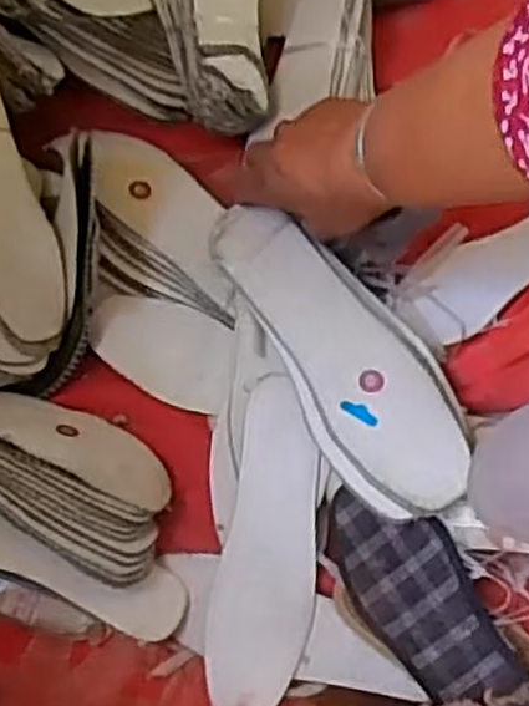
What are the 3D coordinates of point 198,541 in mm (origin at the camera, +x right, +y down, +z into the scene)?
(-45, 128, 616)

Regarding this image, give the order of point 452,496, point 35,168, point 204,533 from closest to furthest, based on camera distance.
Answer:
point 452,496
point 204,533
point 35,168

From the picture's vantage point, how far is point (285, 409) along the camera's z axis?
24.37 inches

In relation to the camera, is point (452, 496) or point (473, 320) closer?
point (452, 496)

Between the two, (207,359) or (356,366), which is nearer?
(356,366)

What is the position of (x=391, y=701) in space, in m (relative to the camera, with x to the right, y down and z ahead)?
(0.081, 0.222, 0.568)

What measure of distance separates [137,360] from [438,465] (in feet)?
0.759

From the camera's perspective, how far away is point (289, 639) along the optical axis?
0.581 m

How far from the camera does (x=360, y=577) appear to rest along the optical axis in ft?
1.911

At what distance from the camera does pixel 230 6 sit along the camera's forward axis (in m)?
0.700

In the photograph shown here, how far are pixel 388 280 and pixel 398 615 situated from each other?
9.42 inches

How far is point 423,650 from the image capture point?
563 millimetres

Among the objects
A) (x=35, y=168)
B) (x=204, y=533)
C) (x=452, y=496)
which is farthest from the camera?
(x=35, y=168)

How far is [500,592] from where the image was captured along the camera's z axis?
0.581m

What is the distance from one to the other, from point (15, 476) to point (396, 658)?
0.269 metres

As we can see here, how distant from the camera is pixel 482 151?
0.444 meters

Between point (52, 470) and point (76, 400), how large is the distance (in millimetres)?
83

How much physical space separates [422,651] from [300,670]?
0.259 feet

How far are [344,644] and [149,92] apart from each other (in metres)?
0.438

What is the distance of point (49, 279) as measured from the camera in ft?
2.155

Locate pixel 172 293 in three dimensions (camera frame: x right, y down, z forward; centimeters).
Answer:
(-6.6, -4.2, 66.7)

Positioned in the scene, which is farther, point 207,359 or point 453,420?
point 207,359

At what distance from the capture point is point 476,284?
65.8 cm
